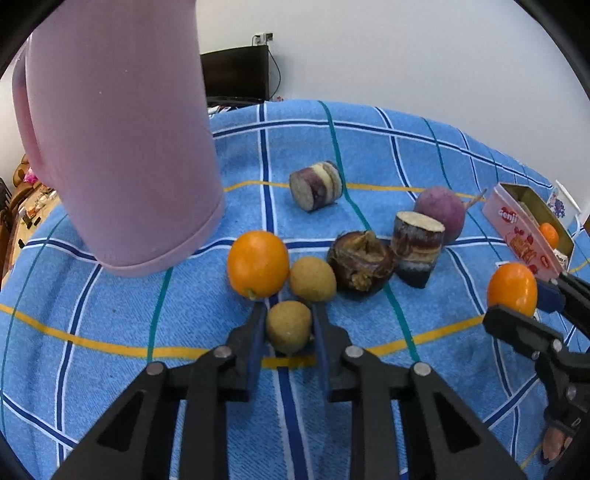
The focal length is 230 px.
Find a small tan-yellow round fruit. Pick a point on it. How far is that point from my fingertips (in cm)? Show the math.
Where the fingertips would meet: at (288, 311), depth ≈ 13.1 cm
Small tan-yellow round fruit: at (287, 319), depth ≈ 10.3 cm
Forward = object depth - fingertip depth = 10.3 - 13.1 = -2.8 cm
Right of the fingertips ≈ 0.0 cm
Down from the fingertips ≈ -0.4 cm
Distance = √(forward² + right² + down²) = √((-2.8)² + 0.0² + (-0.4)²) = 2.8 cm
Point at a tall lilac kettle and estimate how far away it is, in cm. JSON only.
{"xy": [142, 194], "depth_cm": 10.8}
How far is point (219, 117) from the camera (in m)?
0.226
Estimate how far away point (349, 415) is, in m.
0.087
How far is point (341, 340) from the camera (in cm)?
8.8
